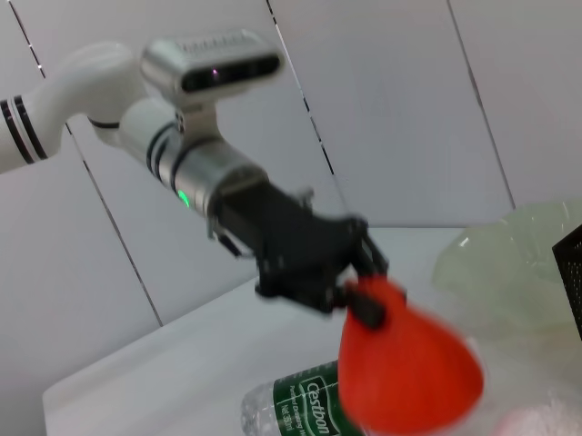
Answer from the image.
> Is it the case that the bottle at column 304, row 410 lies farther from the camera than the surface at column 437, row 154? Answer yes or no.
no
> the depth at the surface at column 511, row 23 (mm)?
approximately 601 mm
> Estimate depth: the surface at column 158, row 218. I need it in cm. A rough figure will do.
approximately 92 cm
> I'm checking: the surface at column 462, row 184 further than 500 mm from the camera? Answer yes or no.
yes
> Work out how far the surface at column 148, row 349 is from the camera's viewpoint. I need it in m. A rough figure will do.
approximately 0.83 m
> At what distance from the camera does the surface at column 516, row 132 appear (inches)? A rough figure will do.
approximately 26 in
